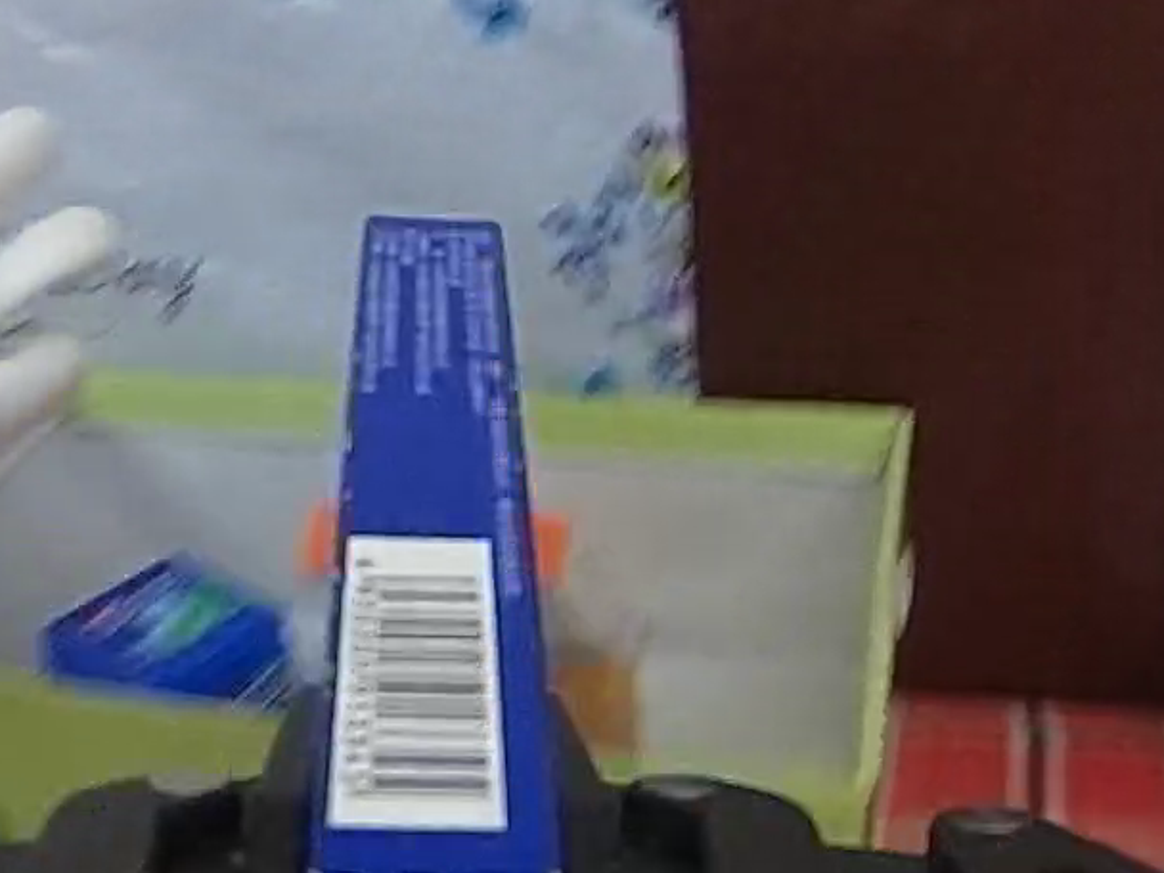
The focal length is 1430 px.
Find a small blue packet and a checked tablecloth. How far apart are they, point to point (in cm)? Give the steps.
Small blue packet: at (167, 638), depth ~ 38.2 cm
Checked tablecloth: at (1143, 762), depth ~ 36.6 cm
Difference across the image ~ 28.2 cm
Depth difference = 38.2 - 36.6 = 1.6 cm
Total distance = sqrt(difference across the image**2 + depth difference**2) = sqrt(28.2**2 + 1.6**2) = 28.2 cm
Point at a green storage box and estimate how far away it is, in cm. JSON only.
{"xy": [799, 667], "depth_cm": 42.3}
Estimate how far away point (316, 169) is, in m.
0.427
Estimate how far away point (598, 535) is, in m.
0.430
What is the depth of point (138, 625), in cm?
38.7
